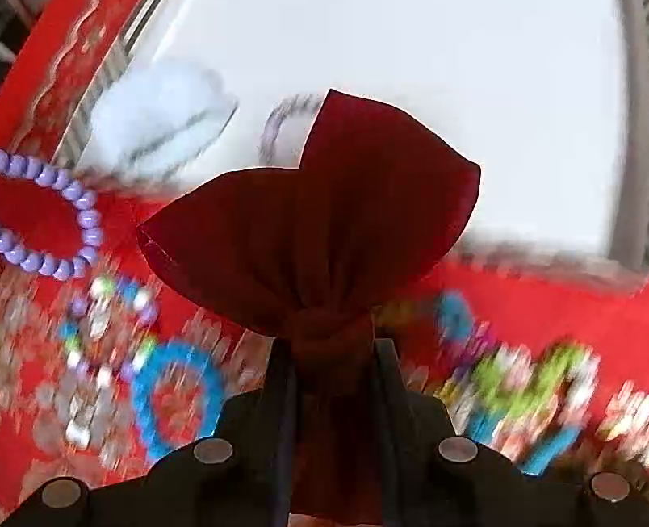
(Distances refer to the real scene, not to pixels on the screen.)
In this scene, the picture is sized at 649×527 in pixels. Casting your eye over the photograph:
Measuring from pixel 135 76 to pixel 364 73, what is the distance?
12.9 centimetres

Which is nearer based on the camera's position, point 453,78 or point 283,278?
point 283,278

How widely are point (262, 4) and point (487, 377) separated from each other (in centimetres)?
27.2

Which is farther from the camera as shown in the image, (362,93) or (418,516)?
(362,93)

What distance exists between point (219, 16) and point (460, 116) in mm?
191

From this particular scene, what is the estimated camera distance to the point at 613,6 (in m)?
0.23

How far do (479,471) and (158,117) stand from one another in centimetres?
24.1

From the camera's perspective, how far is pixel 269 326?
4.76 inches

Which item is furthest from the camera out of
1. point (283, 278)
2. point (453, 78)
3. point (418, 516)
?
point (453, 78)

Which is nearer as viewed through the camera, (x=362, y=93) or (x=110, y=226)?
(x=362, y=93)

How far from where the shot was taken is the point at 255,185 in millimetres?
124

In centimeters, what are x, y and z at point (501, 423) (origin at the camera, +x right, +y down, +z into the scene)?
(7.2, 6.7, 18.9)

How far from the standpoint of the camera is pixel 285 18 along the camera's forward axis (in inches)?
11.56

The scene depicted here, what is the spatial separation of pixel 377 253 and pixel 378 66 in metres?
0.18

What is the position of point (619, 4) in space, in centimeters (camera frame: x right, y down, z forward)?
(17.5, -14.9, 22.6)

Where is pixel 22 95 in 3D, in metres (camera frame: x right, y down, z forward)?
(-0.275, -0.147, 0.373)

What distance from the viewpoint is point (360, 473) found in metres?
0.11

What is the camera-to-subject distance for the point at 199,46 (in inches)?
12.19

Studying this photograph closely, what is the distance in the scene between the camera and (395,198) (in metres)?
0.12

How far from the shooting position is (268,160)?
261 mm

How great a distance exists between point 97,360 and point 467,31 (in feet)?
0.92

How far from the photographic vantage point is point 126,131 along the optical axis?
0.24m

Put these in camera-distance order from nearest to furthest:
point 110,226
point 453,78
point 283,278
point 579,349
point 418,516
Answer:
1. point 418,516
2. point 283,278
3. point 579,349
4. point 453,78
5. point 110,226
